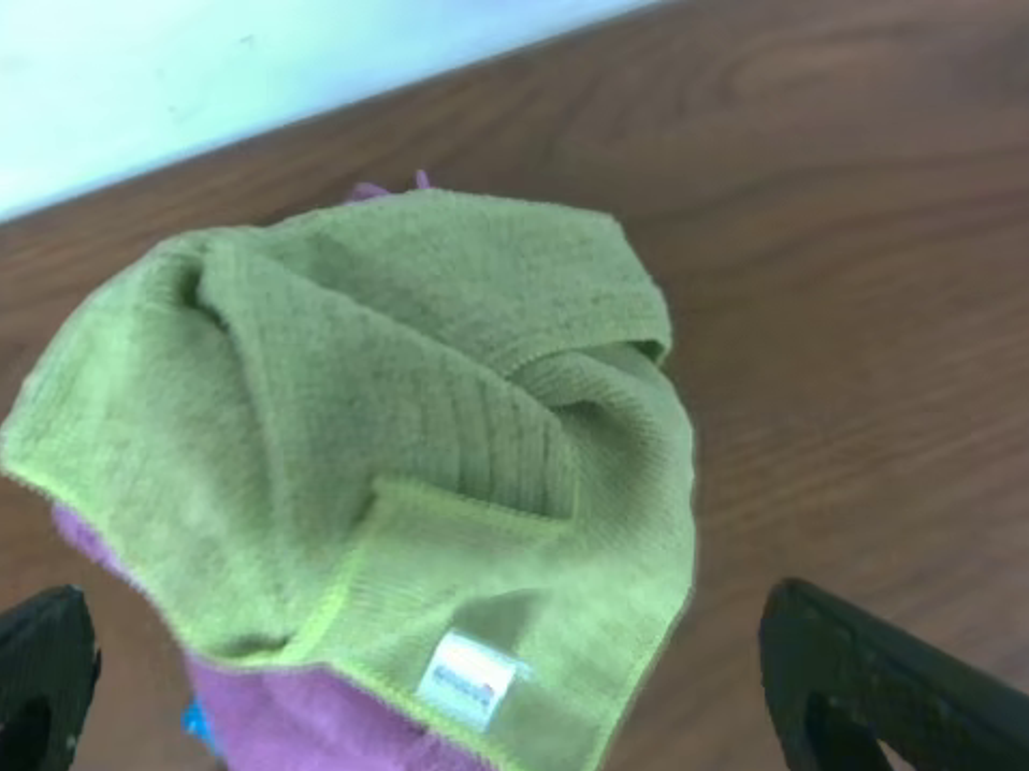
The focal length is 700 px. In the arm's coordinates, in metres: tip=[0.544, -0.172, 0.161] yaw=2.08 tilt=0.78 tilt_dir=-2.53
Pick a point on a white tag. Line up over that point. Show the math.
White tag: pixel (471, 673)
Where the gripper would land: (446, 637)
Error right in the image: about 0.006 m
Error up in the image: about -0.009 m
Image right, in the arm's axes = (cos(yaw), sin(yaw)) = (cos(2.08), sin(2.08)) = (-0.487, 0.873)
Image up, in the arm's axes = (-sin(yaw), cos(yaw)) = (-0.873, -0.487)
Move = error right * image right + error up * image up = 0.006 * (-0.487, 0.873) + (-0.009) * (-0.873, -0.487) = (0.005, 0.010) m
Target = tip + move = (0.544, -0.172) + (0.005, 0.010) = (0.549, -0.162) m
Distance to move = sqrt(0.005^2 + 0.010^2) = 0.011 m
Lined up before moving (within 0.02 m)? 0.011 < 0.02, so yes
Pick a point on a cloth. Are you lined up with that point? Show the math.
Cloth: pixel (351, 419)
Where the gripper would land: (446, 637)
Error right in the image: about -0.019 m
Error up in the image: about 0.045 m
Image right, in the arm's axes = (cos(yaw), sin(yaw)) = (cos(2.08), sin(2.08)) = (-0.487, 0.873)
Image up, in the arm's axes = (-sin(yaw), cos(yaw)) = (-0.873, -0.487)
Move = error right * image right + error up * image up = -0.019 * (-0.487, 0.873) + 0.045 * (-0.873, -0.487) = (-0.030, -0.039) m
Target = tip + move = (0.544, -0.172) + (-0.030, -0.039) = (0.514, -0.211) m
Distance to move = sqrt((-0.030)^2 + (-0.039)^2) = 0.049 m
Lined up (within 0.02 m)? 0.049 >= 0.02, so no
